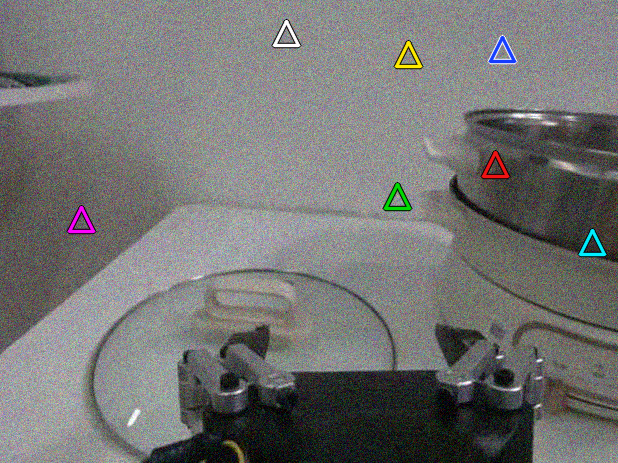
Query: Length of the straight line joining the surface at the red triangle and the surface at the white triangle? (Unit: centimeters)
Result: Around 45.0 centimeters.
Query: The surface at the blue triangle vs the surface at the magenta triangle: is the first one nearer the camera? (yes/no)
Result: Yes
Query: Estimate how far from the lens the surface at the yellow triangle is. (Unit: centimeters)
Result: I'd estimate 63.7 centimeters.
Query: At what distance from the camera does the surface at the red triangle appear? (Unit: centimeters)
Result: The depth is 32.9 centimeters.
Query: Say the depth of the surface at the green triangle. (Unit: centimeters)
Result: 72.9 centimeters.
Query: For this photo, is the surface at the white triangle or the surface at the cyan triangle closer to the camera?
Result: The surface at the cyan triangle is in front.
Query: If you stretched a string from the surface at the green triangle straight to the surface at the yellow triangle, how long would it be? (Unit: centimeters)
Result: That's roughly 23.3 centimeters.
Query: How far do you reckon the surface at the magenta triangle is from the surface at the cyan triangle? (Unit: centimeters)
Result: Approximately 84.5 centimeters.
